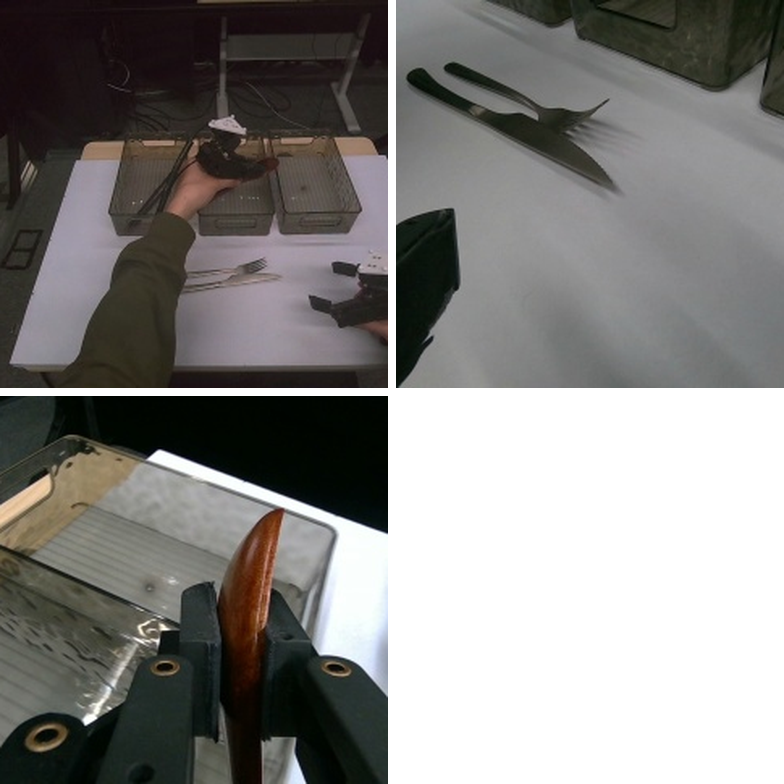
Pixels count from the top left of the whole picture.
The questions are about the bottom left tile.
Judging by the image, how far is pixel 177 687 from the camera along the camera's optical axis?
0.064 meters

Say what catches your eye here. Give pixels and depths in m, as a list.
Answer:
- wooden spoon [248,606]: 0.083 m

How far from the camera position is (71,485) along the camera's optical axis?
355 millimetres

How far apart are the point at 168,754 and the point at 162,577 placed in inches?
11.03

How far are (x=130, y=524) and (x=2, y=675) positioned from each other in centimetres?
19.3

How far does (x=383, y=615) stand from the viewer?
33.4 cm

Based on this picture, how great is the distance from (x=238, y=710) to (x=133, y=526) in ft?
1.031

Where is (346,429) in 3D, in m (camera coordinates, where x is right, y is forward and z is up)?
(0.272, 0.618, 0.286)

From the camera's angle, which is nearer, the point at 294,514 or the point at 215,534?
the point at 294,514

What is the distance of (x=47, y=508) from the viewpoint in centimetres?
33.5

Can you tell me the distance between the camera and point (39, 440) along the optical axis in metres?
1.742

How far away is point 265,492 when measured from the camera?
434mm

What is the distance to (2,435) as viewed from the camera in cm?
172.2

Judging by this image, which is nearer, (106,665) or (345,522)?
(106,665)

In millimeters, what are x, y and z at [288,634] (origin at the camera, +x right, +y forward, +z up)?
(22, 80, -10)

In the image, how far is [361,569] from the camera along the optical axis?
1.222 feet

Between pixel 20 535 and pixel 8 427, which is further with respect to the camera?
pixel 8 427
